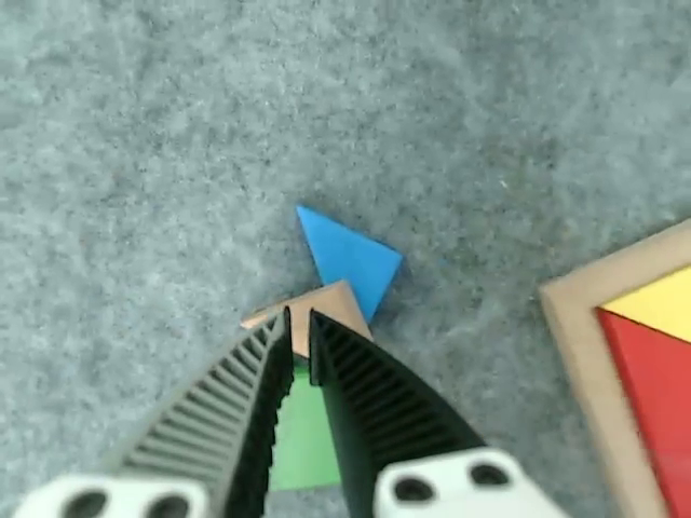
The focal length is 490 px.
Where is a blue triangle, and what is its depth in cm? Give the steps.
Location: (351, 262)
Endpoints: (323, 283), (351, 230)
Apparent size = √((351 - 323)² + (283 - 230)²) = 60 px
Real size ≈ 1.7 cm
Distance from the camera = focal length · real size / apparent size = 490 · 1.7 / 60 = 13.9 cm
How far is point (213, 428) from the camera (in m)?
0.09
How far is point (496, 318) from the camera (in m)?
0.14
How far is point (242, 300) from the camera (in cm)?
13.9
